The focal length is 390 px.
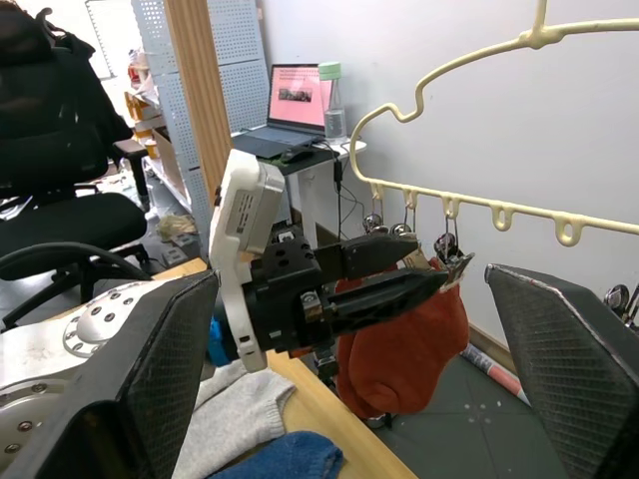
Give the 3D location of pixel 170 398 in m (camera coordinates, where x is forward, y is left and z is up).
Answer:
(0.074, 0.029, -0.031)

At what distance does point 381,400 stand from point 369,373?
0.101 feet

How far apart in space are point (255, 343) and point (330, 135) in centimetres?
124.8

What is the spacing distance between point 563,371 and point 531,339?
1.2cm

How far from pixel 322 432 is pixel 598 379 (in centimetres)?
35.8

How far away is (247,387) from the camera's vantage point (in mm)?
420

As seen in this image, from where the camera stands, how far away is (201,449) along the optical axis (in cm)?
35.9

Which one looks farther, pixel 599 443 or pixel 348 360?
pixel 348 360

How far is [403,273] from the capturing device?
0.740 ft

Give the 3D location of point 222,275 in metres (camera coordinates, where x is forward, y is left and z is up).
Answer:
(0.199, 0.052, -0.020)

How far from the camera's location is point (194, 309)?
0.087 metres

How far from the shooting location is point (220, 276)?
0.645 feet

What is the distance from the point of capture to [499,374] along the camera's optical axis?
44.04 inches

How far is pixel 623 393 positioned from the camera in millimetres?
61

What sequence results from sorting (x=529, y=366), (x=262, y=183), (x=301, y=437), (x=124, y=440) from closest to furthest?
1. (x=124, y=440)
2. (x=529, y=366)
3. (x=262, y=183)
4. (x=301, y=437)

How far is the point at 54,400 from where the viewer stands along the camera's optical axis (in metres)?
0.180

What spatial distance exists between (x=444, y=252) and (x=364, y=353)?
13.8cm

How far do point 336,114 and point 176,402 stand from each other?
1344 mm

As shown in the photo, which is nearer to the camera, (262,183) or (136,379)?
(136,379)

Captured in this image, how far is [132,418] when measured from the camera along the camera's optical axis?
2.37 inches

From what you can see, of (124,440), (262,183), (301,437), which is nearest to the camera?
(124,440)

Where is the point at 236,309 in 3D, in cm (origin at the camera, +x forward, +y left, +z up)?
(20.0, 4.5, -3.7)

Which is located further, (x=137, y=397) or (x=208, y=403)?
(x=208, y=403)
